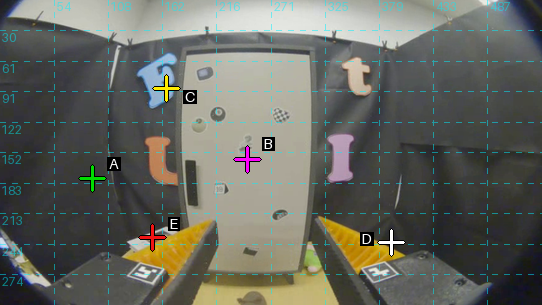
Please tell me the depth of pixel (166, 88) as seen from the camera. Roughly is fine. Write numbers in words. One hundred one centimetres
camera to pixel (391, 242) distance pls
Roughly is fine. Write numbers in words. One hundred six centimetres
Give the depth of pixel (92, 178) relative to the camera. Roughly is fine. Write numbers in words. Eighty-one centimetres
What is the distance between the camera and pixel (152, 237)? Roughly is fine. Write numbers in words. Seventy-three centimetres
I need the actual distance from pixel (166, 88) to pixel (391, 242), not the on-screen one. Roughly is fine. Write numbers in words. One hundred eighty-four centimetres
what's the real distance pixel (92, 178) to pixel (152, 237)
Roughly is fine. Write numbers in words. Fifty-six centimetres
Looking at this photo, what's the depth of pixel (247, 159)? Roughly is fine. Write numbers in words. Fifty centimetres
